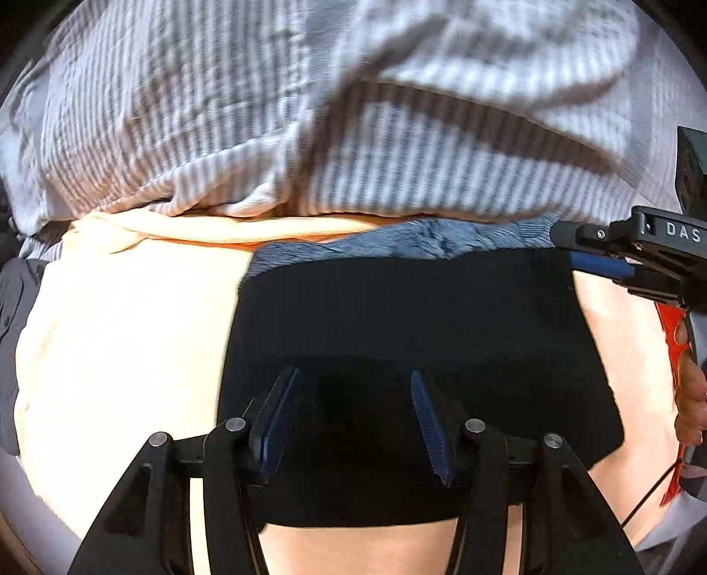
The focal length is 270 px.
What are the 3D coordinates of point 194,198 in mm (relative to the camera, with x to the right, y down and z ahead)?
(-165, -106, 230)

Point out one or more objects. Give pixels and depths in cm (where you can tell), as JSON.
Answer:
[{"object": "black pants", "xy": [420, 318]}, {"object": "grey-and-white striped duvet", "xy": [309, 132], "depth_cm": 17.7}, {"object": "peach bed sheet", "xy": [124, 332], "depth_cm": 21.3}]

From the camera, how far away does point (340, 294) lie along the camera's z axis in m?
0.178

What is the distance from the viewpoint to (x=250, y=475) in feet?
0.205

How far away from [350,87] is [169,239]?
0.830 feet

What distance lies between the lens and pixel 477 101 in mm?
138

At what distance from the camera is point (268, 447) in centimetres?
6.9

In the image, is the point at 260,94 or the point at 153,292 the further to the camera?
the point at 153,292

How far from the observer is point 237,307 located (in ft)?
0.612

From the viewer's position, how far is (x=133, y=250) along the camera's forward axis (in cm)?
25.2

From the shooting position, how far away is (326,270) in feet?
0.618

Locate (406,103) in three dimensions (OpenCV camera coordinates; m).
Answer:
(0.039, -0.150, 0.163)

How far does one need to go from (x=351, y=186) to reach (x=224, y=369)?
0.183 meters

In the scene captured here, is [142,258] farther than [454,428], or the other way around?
[142,258]

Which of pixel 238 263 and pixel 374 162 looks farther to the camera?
pixel 238 263

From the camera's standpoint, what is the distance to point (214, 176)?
0.702 ft

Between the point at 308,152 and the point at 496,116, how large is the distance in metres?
0.157

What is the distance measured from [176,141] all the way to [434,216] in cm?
25.9
